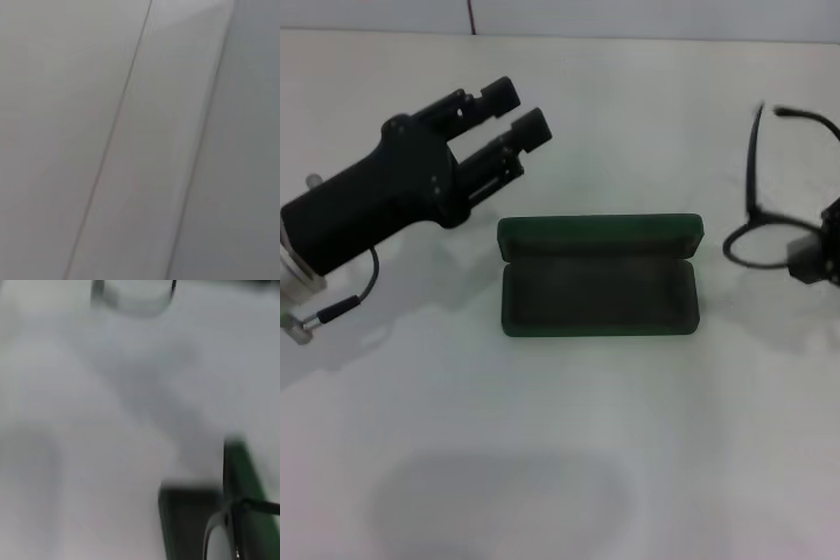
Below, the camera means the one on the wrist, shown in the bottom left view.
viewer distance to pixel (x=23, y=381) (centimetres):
49.0
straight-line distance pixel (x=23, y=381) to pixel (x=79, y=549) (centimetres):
21.8
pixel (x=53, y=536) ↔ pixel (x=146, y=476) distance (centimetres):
10.8
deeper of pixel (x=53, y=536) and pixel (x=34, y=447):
pixel (x=34, y=447)
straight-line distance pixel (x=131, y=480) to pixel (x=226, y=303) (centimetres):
36.4
